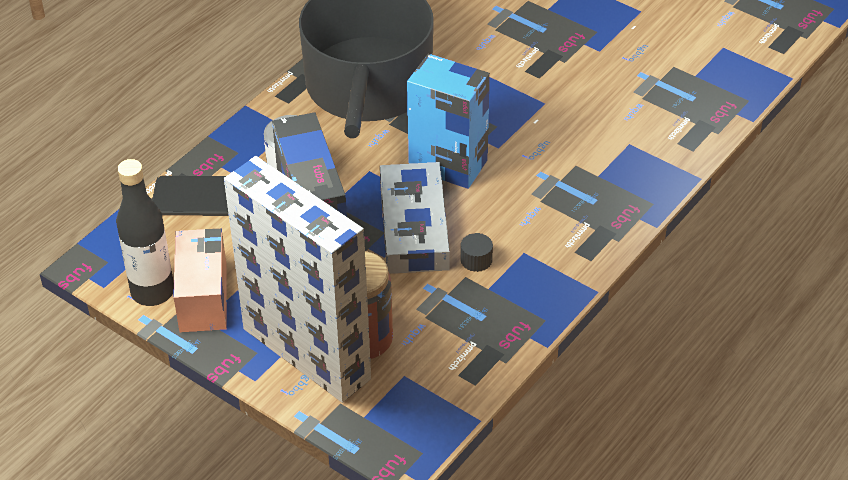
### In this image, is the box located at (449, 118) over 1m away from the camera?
Yes

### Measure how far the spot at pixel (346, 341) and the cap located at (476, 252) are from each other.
Roughly 0.29m

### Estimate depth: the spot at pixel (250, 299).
Roughly 2.21m

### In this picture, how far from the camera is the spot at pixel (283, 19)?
Roughly 3.88m

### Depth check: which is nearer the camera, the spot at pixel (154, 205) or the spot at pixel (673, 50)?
The spot at pixel (154, 205)

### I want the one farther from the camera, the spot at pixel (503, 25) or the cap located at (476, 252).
The spot at pixel (503, 25)

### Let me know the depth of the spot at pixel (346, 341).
Roughly 2.12m

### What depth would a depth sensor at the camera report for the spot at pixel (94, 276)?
Roughly 2.35m

